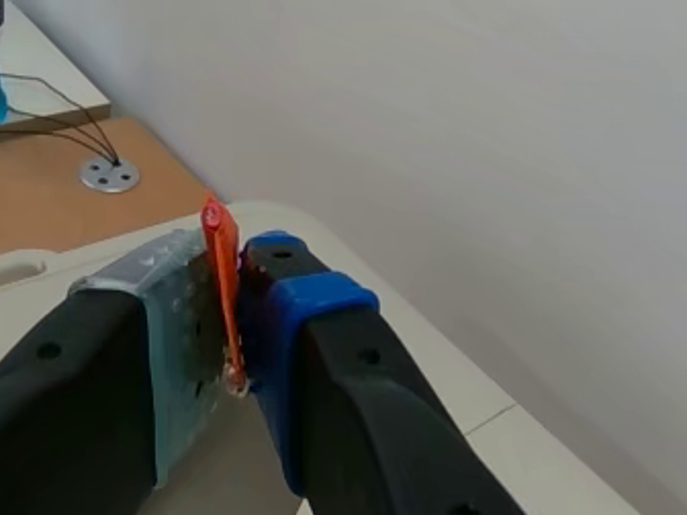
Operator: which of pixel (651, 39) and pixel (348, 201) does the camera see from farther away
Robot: Pixel (348, 201).
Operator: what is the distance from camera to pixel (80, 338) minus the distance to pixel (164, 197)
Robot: -89.5 cm.
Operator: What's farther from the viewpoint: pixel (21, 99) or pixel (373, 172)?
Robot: Pixel (21, 99).
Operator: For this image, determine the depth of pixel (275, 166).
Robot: 90.8 cm.
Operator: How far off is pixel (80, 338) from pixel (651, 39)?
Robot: 54.1 cm.
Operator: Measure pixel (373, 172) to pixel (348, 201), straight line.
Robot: 5.3 cm.
